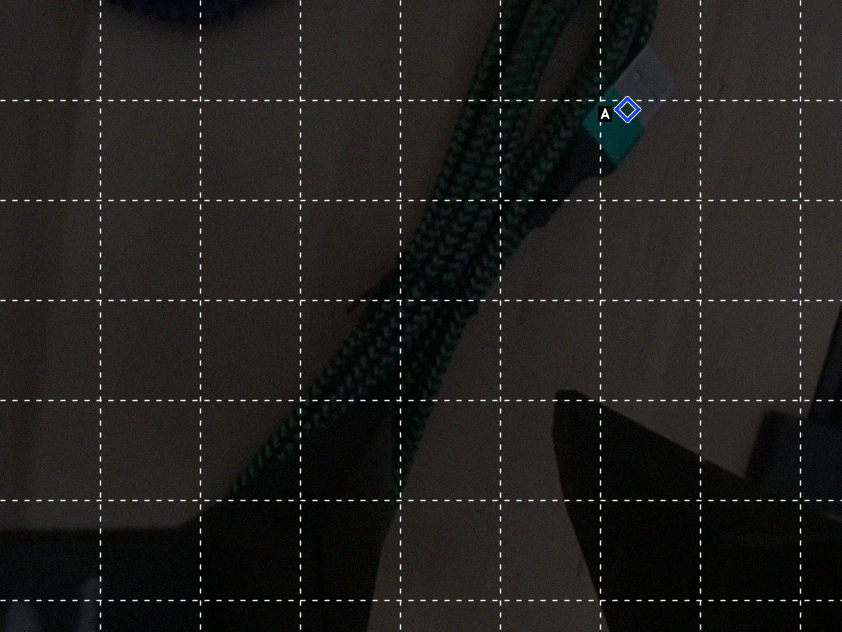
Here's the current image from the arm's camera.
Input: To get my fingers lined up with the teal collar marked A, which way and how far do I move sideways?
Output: Close to 35mm to the right.
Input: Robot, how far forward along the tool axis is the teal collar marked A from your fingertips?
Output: Looks like 40mm.
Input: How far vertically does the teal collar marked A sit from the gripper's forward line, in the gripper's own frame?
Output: 57mm up.
